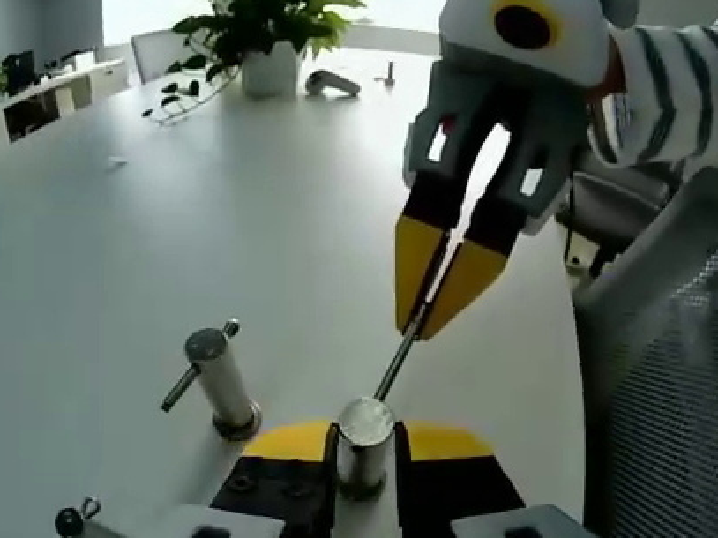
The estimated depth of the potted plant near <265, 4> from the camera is 60.7cm.
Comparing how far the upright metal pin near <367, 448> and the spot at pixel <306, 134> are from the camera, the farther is the spot at pixel <306, 134>.
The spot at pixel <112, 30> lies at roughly 264.6cm from the camera.
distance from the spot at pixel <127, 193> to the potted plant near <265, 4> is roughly 51.3cm
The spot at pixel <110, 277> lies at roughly 26.1cm from the camera.
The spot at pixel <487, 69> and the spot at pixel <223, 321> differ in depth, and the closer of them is the spot at pixel <487, 69>.
